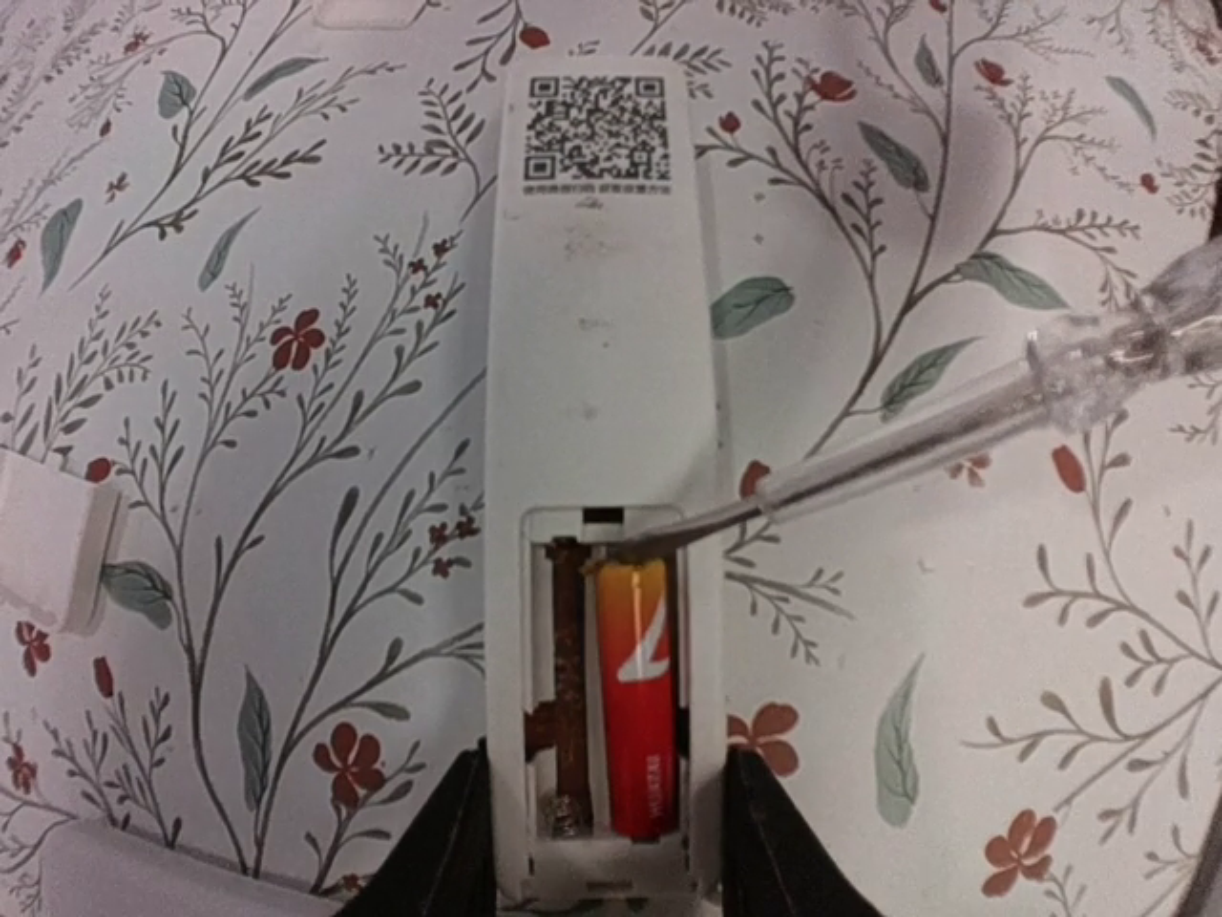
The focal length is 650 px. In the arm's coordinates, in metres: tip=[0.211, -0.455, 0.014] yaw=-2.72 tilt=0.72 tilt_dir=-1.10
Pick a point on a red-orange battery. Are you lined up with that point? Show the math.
Red-orange battery: pixel (634, 625)
Where the gripper would land if it went straight down: (608, 780)
Error right in the image ≈ 0.004 m
Error up in the image ≈ 0.024 m
Image right, in the arm's axes = (cos(yaw), sin(yaw)) = (cos(-2.72), sin(-2.72)) = (-0.912, -0.409)
Image up, in the arm's axes = (-sin(yaw), cos(yaw)) = (0.409, -0.912)
Move = error right × image right + error up × image up = 0.004 × (-0.912, -0.409) + 0.024 × (0.409, -0.912) = (0.006, -0.024) m
New position = tip + move = (0.211, -0.455) + (0.006, -0.024) = (0.217, -0.479) m
Length of the move = √(0.006² + (-0.024)²) = 0.025 m
Lined up (within 0.02 m)? 0.025 ≥ 0.02, so no
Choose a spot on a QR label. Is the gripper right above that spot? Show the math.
QR label: pixel (596, 132)
Where the gripper would land if it went straight down: (608, 780)
Error right in the image ≈ -0.001 m
Error up in the image ≈ 0.109 m
Image right, in the arm's axes = (cos(yaw), sin(yaw)) = (cos(-2.72), sin(-2.72)) = (-0.912, -0.409)
Image up, in the arm's axes = (-sin(yaw), cos(yaw)) = (0.409, -0.912)
Move = error right × image right + error up × image up = -0.001 × (-0.912, -0.409) + 0.109 × (0.409, -0.912) = (0.045, -0.099) m
New position = tip + move = (0.211, -0.455) + (0.045, -0.099) = (0.256, -0.554) m
Length of the move = √(0.045² + (-0.099)²) = 0.109 m
Lined up (within 0.02 m)? 0.109 ≥ 0.02, so no
